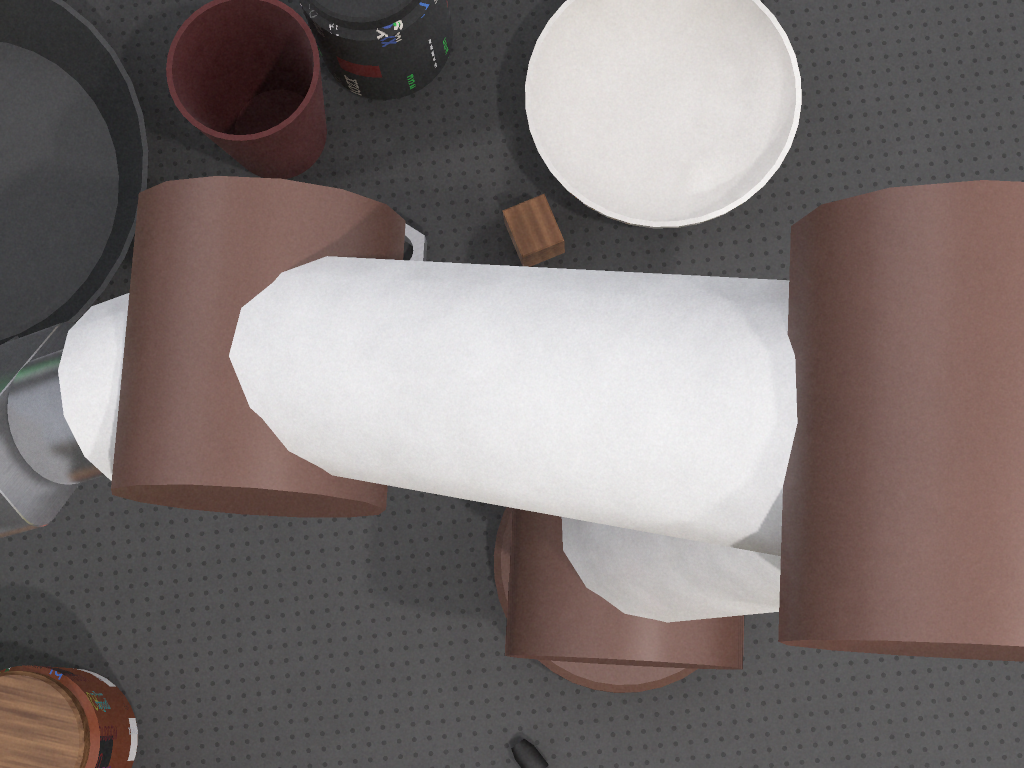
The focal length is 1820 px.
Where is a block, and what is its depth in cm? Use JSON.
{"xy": [534, 231], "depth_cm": 101.0}
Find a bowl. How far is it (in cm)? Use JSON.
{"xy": [663, 105], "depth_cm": 104.5}
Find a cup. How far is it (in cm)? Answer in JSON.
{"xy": [251, 84], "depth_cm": 104.3}
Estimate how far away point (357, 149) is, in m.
1.053
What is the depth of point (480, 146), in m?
1.050
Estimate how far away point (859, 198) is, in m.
0.469
